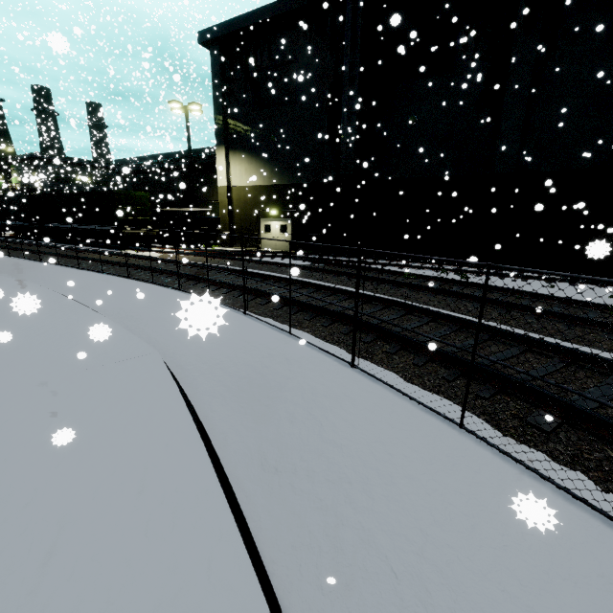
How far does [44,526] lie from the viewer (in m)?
2.40

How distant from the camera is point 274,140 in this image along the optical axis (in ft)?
74.2

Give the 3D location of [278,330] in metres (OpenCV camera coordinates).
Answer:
(-0.67, 0.57, 7.21)

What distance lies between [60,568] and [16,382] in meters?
3.52

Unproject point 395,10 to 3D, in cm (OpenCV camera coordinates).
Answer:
(498, -1667, 1723)

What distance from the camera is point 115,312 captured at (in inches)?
334

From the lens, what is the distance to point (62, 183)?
224 feet

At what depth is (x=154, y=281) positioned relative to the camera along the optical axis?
40.2 feet

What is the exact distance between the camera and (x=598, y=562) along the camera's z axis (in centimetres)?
237

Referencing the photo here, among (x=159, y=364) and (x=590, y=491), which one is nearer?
(x=590, y=491)

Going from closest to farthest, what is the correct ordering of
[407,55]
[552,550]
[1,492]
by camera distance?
1. [552,550]
2. [1,492]
3. [407,55]

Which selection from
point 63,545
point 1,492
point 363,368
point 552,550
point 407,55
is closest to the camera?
point 63,545

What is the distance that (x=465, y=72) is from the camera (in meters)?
16.3

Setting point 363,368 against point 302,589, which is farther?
point 363,368

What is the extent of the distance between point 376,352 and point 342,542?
369 centimetres

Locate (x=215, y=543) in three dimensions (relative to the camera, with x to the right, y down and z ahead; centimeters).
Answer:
(-68, 178, 230)

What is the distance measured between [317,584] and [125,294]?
10.5 meters

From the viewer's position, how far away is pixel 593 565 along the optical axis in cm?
235

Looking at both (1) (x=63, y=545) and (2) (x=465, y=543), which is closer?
(1) (x=63, y=545)

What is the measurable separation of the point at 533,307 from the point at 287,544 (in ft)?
28.0

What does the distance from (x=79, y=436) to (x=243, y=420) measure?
1.95m

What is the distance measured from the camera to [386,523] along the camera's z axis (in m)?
2.67

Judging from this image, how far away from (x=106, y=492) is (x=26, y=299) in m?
1.79
